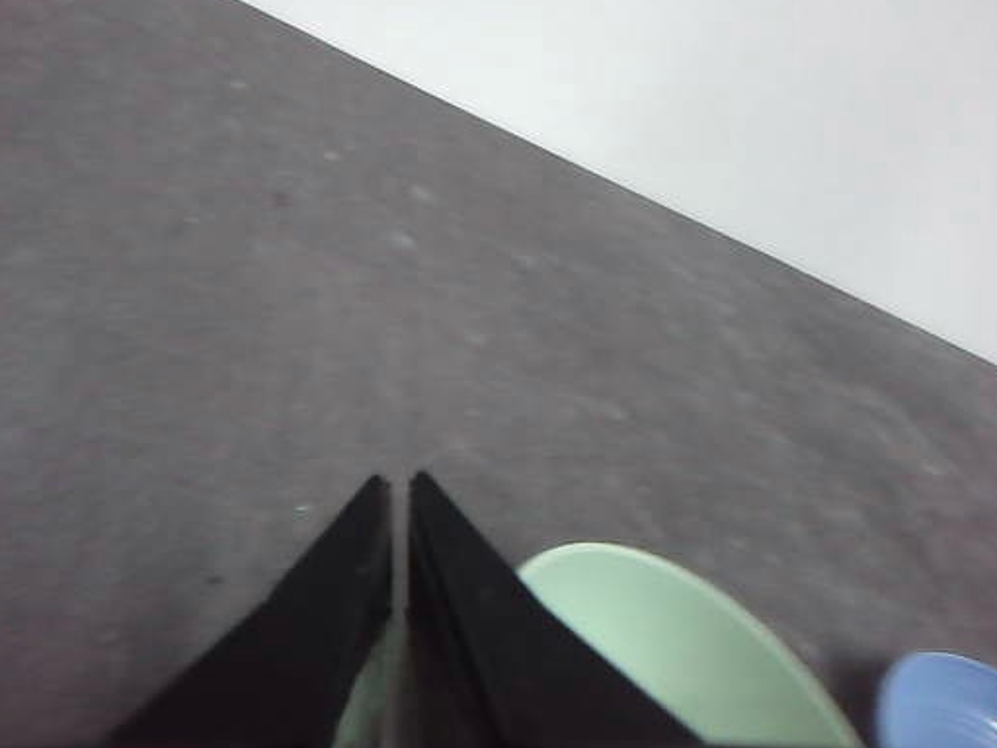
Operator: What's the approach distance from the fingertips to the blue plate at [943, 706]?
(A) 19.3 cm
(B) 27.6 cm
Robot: A
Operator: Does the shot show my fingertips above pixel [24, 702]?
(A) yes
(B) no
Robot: A
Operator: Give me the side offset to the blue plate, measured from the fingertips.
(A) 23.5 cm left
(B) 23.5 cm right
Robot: B
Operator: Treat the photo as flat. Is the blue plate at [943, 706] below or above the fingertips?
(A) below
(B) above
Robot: A
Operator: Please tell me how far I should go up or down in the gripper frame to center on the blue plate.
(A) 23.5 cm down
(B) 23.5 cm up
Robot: A
